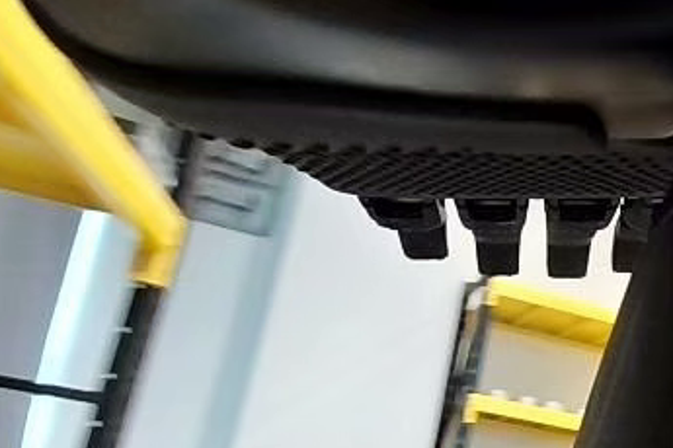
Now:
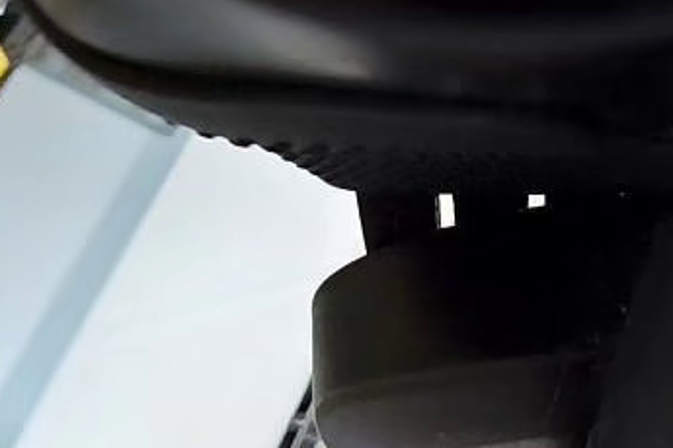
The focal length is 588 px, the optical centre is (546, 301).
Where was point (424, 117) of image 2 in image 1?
on the gripper
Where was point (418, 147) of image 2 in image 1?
on the gripper
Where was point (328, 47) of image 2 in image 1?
on the gripper
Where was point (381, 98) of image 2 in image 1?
on the gripper
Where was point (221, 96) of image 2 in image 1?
on the gripper
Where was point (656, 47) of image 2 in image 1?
on the gripper
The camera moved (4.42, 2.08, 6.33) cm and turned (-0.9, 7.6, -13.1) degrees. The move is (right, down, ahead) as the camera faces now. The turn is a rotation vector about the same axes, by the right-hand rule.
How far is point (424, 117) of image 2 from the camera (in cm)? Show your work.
In image 1: it moves with the camera, so can't triangulate
Depth by eye ~ 6.6 cm
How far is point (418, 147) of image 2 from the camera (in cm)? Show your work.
In image 1: it moves with the camera, so can't triangulate
Depth by eye ~ 7.2 cm
